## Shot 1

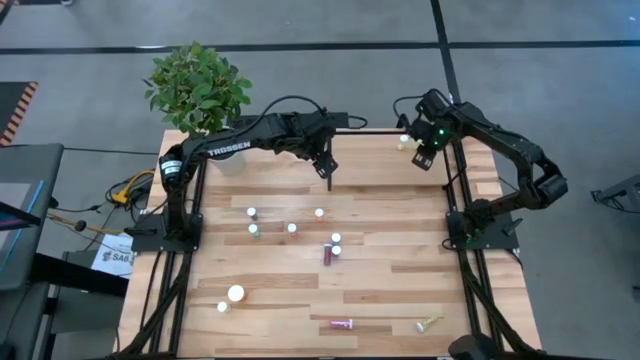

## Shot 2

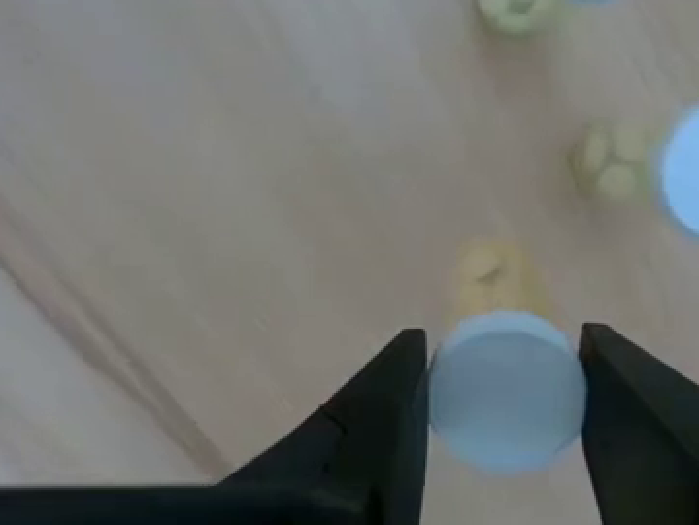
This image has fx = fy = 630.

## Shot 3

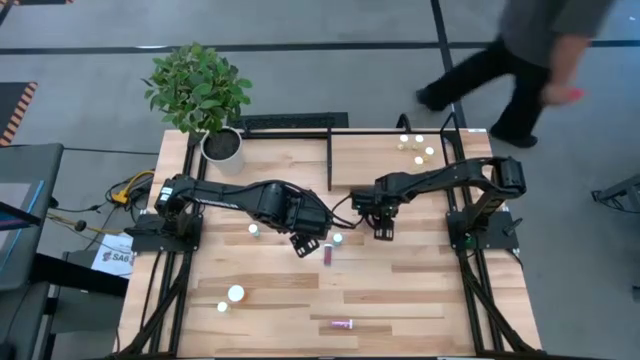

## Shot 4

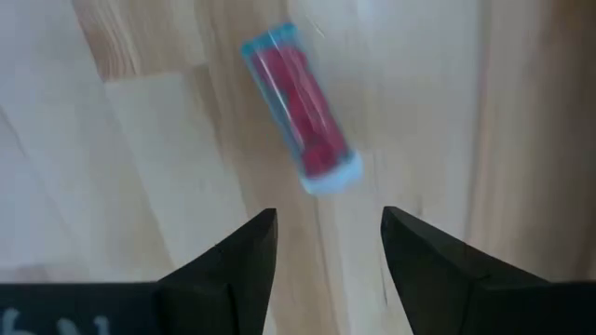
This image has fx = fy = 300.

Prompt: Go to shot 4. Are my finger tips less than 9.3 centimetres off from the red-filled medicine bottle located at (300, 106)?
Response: Yes.

